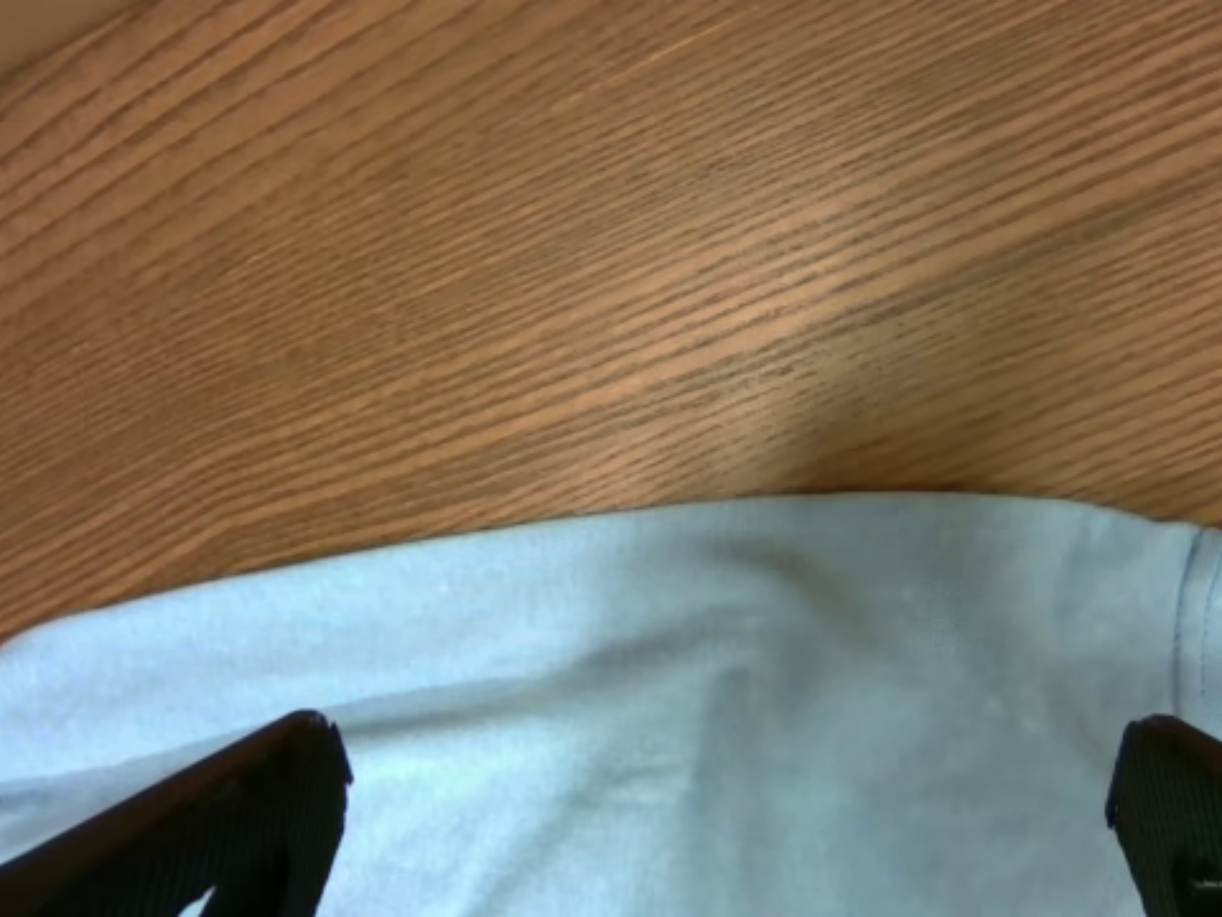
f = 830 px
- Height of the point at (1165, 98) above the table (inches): 0
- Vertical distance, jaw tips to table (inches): 5
